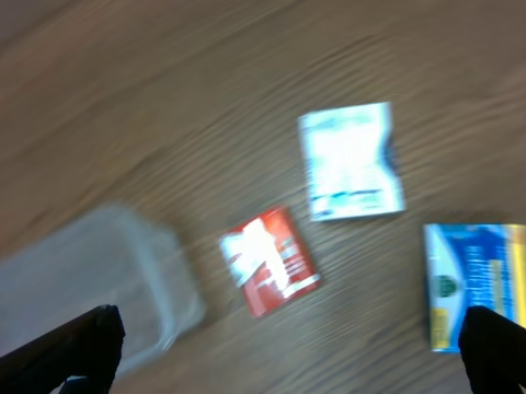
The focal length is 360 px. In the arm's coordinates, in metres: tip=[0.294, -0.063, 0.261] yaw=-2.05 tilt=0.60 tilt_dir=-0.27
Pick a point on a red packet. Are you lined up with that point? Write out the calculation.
Red packet: at (273, 271)
Spot straight below the gripper: (325, 271)
Gap right in the picture ≈ -0.049 m
Gap up in the picture ≈ 0.001 m
Picture right, in the arm's axes = (cos(yaw), sin(yaw)) = (cos(-2.05), sin(-2.05)) = (-0.461, -0.887)
Picture up, in the arm's axes = (-sin(yaw), cos(yaw)) = (0.887, -0.461)
Move = gap right × picture right + gap up × picture up = -0.049 × (-0.461, -0.887) + 0.001 × (0.887, -0.461) = (0.023, 0.043) m
New position = tip + move = (0.294, -0.063) + (0.023, 0.043) = (0.317, -0.020) m
Distance to move = √(0.023² + 0.043²) = 0.049 m
Lined up (within 0.02 m)? 0.049 ≥ 0.02, so no
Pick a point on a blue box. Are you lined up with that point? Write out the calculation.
Blue box: at (476, 252)
Spot straight below the gripper: (325, 271)
Gap right in the picture ≈ 0.135 m
Gap up in the picture ≈ 0.020 m
Picture right, in the arm's axes = (cos(yaw), sin(yaw)) = (cos(-2.05), sin(-2.05)) = (-0.461, -0.887)
Picture up, in the arm's axes = (-sin(yaw), cos(yaw)) = (0.887, -0.461)
Move = gap right × picture right + gap up × picture up = 0.135 × (-0.461, -0.887) + 0.020 × (0.887, -0.461) = (-0.044, -0.129) m
New position = tip + move = (0.294, -0.063) + (-0.044, -0.129) = (0.250, -0.192) m
Distance to move = √((-0.044)² + (-0.129)²) = 0.136 m
Lined up (within 0.02 m)? 0.136 ≥ 0.02, so no
